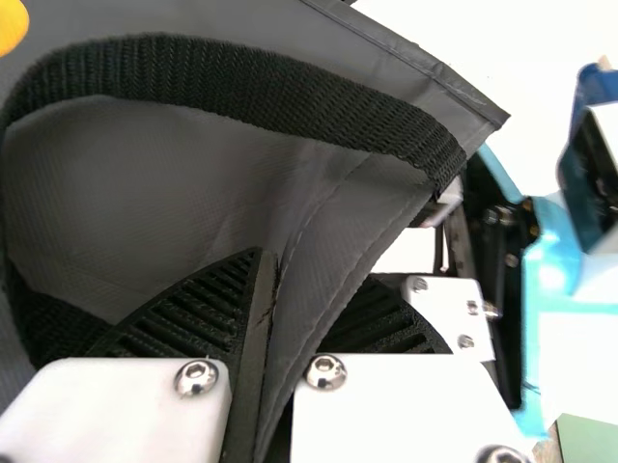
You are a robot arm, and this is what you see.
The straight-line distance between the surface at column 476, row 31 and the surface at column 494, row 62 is 14 centimeters.
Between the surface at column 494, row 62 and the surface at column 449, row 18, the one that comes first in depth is the surface at column 449, row 18.
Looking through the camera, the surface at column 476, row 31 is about 58 centimeters away.
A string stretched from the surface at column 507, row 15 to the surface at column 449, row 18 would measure 9 centimeters.
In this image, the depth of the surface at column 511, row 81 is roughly 75 centimeters.
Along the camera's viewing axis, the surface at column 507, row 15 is 55 centimeters out.
